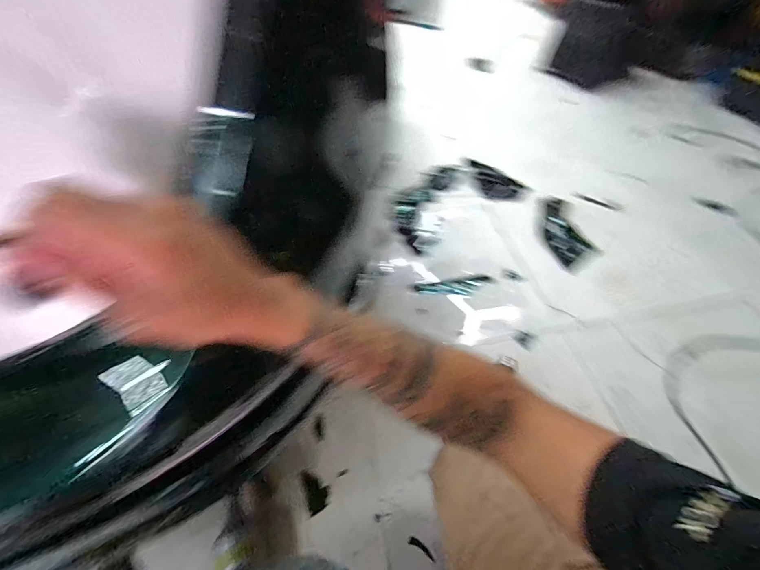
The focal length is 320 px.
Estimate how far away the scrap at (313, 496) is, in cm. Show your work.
Opposite edges: (304, 470), (314, 516)
Real size ≈ 10.5 cm
Apparent size = √((314 − 304)² + (516 − 470)²) = 47 px
Depth = focal length × real size ÷ apparent size = 320 × 10.5 ÷ 47 = 71.5 cm
